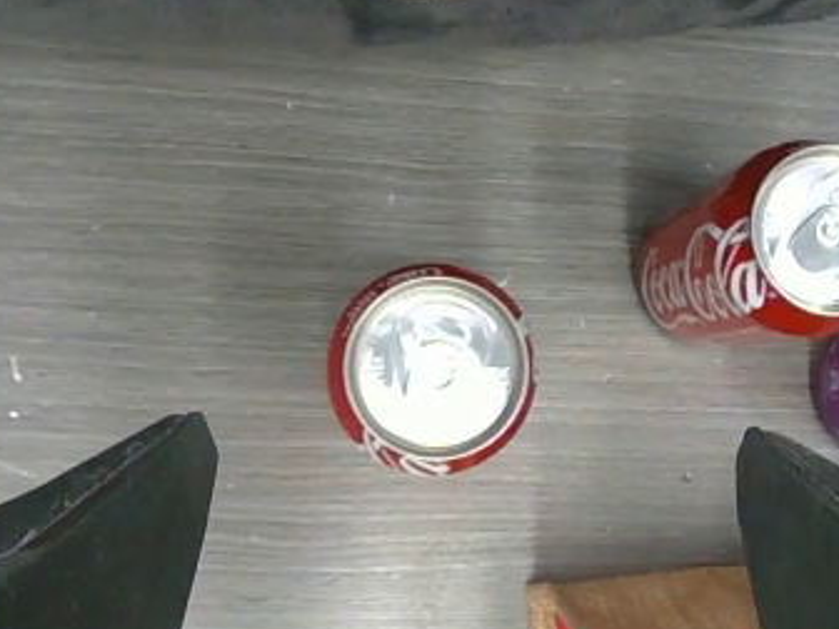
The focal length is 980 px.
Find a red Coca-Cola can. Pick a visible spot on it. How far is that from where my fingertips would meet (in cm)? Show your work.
Where the fingertips would meet: at (472, 442), depth: about 14.9 cm
Red Coca-Cola can: at (795, 245), depth: about 30.3 cm
Forward = object depth - fingertip depth = 30.3 - 14.9 = 15.4 cm
Right of the fingertips: about 9.8 cm
Down from the fingertips: about -4.3 cm
Straight-line distance = sqrt(forward^2 + right^2 + down^2) = sqrt(15.4^2 + 9.8^2 + (-4.3)^2) = 18.8 cm
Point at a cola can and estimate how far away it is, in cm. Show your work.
Pixel: (428, 358)
Edge pixels: (431, 265), (431, 475)
Span in the image = 475 - 265 = 210 px
Actual span: about 6.3 cm
Distance = focal length * actual span / span in the image = 980 * 6.3 / 210 = 29.4 cm
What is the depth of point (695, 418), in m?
0.415
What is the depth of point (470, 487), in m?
0.401
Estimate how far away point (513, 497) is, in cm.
40.3
